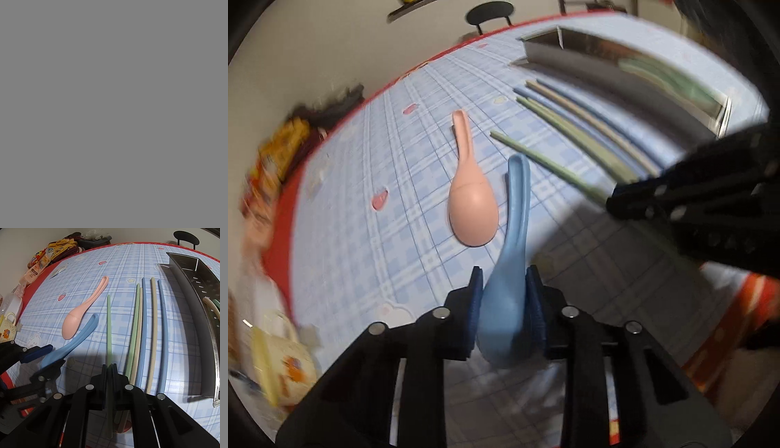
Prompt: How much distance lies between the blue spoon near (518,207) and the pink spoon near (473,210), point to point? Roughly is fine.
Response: Measured point to point, the blue spoon near (518,207) and the pink spoon near (473,210) are 3 cm apart.

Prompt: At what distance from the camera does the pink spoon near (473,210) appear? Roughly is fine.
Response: The pink spoon near (473,210) is at a depth of 15 cm.

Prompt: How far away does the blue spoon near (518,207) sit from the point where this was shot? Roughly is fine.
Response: The blue spoon near (518,207) sits 15 cm from the camera.

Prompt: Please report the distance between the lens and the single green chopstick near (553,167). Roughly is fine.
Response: The estimated depth of the single green chopstick near (553,167) from the camera is 16 cm.

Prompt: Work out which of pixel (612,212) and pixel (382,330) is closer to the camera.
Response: Between pixel (612,212) and pixel (382,330), the one that comes first in depth is pixel (382,330).

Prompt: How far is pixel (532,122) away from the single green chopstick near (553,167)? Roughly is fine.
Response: In the real scene, pixel (532,122) and the single green chopstick near (553,167) are separated by 6 cm, point to point.

